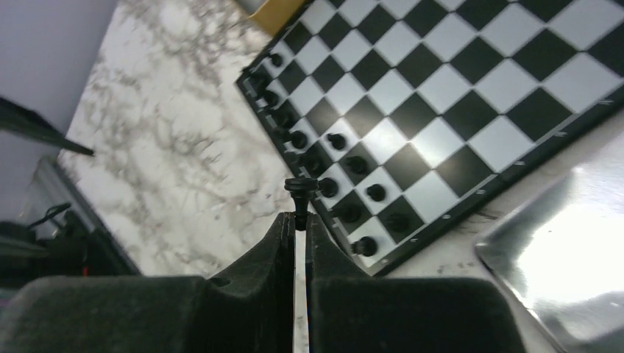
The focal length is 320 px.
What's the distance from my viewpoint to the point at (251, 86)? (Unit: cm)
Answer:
I'd say 37.6cm.
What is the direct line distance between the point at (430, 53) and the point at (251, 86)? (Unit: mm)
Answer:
Best guess: 202mm.
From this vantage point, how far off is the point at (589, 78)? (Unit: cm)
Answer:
Its depth is about 21.7cm.
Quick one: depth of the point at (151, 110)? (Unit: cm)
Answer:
About 49.9cm from the camera.
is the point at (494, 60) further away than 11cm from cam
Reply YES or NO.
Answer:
YES.
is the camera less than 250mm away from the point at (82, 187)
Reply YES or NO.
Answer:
NO.
